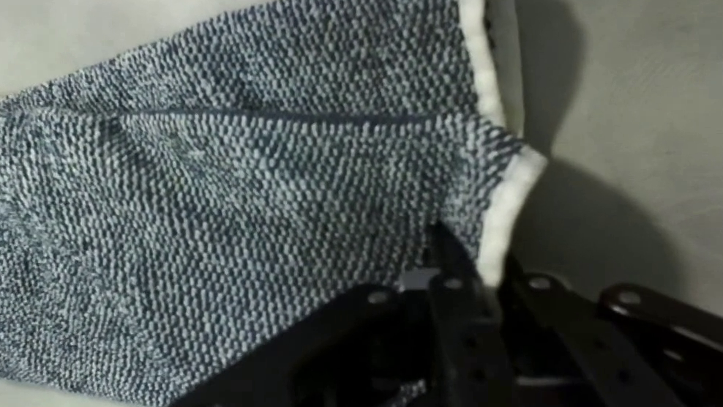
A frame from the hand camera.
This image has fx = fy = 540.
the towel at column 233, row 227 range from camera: 0.201 m
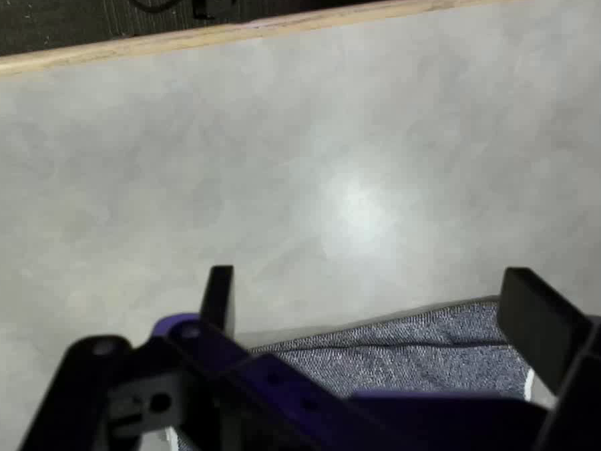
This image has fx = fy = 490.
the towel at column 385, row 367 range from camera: 0.526 m
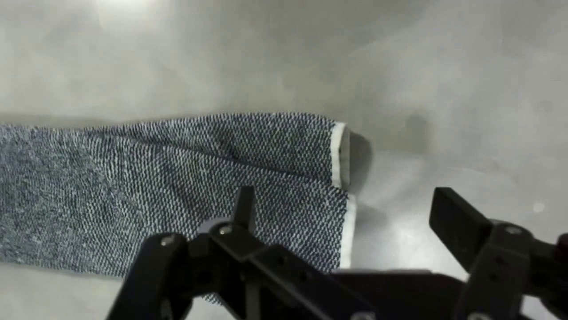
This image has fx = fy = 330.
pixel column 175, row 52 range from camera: 0.288 m
